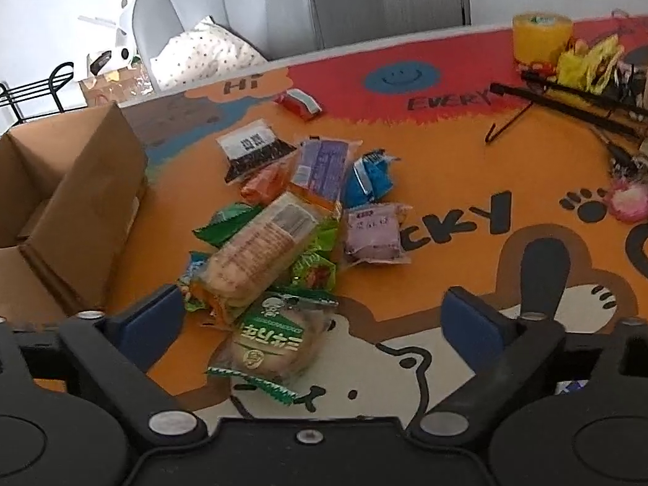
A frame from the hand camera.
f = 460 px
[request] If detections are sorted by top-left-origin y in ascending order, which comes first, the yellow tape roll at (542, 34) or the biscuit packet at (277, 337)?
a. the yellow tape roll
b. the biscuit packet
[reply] a
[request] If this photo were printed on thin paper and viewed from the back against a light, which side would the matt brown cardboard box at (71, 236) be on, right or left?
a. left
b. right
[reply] b
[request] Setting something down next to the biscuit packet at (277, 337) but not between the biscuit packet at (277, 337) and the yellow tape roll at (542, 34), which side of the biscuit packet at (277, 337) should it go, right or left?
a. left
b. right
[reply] a
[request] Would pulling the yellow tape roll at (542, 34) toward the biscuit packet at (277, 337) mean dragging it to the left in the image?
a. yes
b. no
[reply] a
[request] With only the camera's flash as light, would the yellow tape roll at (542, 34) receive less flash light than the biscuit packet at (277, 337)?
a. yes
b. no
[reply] a
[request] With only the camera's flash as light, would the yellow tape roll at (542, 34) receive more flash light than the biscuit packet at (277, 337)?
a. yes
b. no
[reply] b
